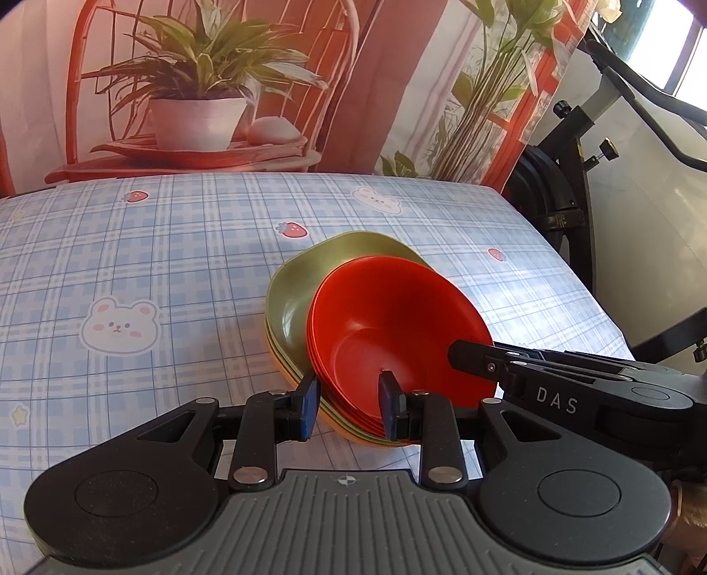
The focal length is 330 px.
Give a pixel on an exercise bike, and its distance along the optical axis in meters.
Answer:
(572, 161), 0.659 meters

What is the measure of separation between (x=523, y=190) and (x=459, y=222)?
1.744ft

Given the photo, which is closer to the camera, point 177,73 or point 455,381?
point 455,381

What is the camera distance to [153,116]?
1.170 feet

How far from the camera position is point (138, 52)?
0.270 metres

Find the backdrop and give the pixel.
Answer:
(398, 89)

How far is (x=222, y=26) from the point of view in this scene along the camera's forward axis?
29.7 centimetres

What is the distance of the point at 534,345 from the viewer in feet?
1.070

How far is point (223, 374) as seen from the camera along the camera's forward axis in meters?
0.214

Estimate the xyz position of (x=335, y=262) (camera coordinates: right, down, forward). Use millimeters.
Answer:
(-8, -26, 239)

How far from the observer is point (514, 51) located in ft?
1.452

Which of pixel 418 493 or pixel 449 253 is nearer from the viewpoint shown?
pixel 418 493

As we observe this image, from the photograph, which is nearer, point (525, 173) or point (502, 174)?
point (502, 174)

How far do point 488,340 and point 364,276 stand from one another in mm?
88

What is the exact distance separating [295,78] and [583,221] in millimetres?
735

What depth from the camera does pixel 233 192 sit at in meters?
0.351

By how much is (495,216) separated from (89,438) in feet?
1.939

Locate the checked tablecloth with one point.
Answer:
(185, 266)

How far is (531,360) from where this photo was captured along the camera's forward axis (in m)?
0.152

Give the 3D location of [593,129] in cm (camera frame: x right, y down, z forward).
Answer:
(82.8, -56.4, 76.5)
